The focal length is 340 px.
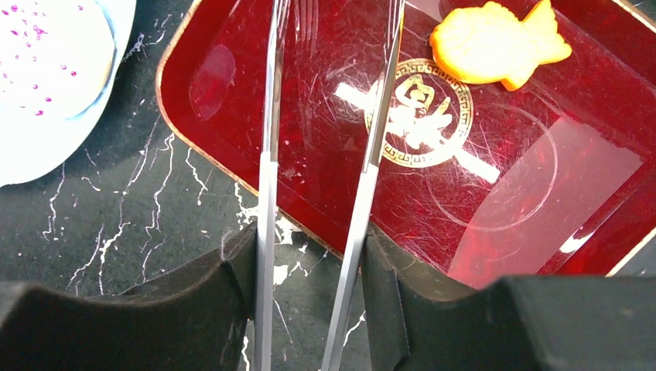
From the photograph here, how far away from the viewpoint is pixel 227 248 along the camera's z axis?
0.357 feet

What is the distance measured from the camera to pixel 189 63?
177mm

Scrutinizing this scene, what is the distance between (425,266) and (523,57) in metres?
0.124

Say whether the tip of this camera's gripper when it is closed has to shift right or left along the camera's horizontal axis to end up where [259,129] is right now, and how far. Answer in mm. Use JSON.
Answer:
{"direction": "left", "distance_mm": 30}

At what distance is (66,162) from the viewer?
0.203 meters

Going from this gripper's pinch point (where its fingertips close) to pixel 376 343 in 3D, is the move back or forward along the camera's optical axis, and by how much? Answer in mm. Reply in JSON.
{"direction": "back", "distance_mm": 53}

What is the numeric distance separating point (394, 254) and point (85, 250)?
208mm

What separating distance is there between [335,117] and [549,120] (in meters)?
0.110

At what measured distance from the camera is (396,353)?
0.227 feet

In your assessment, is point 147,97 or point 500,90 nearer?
point 500,90

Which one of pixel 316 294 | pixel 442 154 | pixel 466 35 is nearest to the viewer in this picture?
pixel 466 35

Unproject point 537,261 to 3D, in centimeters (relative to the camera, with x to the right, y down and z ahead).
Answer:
(11.4, 4.0, 18.2)

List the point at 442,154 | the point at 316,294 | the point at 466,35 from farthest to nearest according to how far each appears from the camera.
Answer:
the point at 316,294 → the point at 442,154 → the point at 466,35

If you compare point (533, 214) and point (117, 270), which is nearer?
point (533, 214)

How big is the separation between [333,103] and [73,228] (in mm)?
181

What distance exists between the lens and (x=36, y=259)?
217 mm

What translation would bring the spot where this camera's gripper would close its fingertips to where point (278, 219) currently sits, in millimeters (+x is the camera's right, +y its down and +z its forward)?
(-21, 0, 46)

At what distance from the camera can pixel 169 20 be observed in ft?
0.598

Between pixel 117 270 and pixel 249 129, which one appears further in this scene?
pixel 117 270

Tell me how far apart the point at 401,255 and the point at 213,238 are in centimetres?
13.6

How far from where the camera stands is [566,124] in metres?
0.169

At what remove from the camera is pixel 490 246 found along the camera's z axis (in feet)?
0.601

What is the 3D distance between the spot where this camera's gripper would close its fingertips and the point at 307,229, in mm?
32

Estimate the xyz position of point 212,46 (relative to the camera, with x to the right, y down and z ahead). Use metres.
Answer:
(-0.063, -0.077, 0.180)

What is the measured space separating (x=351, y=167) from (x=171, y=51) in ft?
0.353

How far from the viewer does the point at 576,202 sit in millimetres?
174

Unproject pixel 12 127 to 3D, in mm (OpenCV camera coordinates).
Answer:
(-185, -36, 194)
